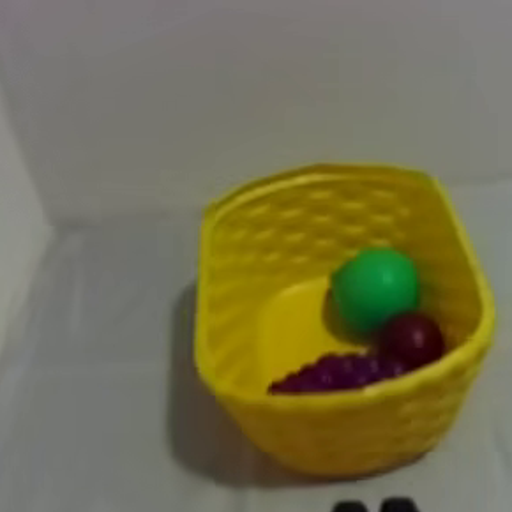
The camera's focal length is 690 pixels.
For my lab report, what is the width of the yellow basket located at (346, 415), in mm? Looks like 191 millimeters.
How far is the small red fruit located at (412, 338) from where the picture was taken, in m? Roughly 0.499 meters from the viewpoint.
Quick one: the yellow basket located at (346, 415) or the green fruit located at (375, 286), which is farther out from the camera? The green fruit, it's more distant.
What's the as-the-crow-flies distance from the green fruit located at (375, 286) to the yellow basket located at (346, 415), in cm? The distance is about 16.1 centimeters.
